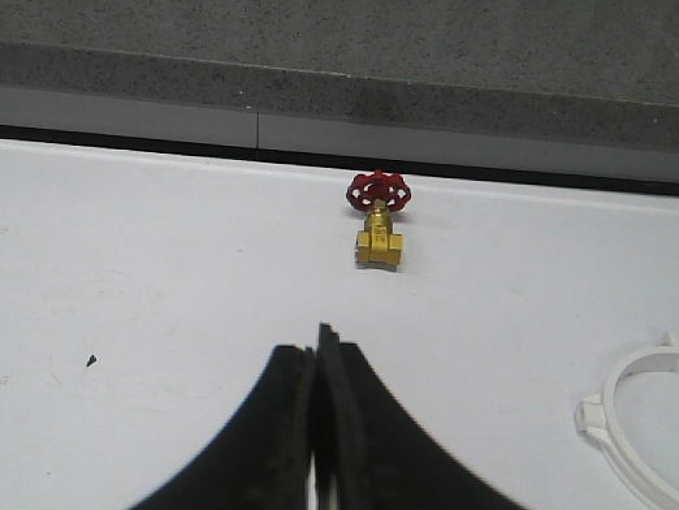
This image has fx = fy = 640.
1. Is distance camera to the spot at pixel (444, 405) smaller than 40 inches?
yes
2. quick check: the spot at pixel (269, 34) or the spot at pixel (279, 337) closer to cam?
The spot at pixel (279, 337) is closer.
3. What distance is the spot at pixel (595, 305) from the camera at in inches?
Maybe 19.1 inches.
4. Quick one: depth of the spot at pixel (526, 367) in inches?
About 17.2 inches.
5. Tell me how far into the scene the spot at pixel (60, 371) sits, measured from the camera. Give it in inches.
About 15.6 inches from the camera.
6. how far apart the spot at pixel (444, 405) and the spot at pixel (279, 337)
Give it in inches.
It's about 4.6 inches.
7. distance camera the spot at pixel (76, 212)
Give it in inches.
Roughly 19.8 inches.
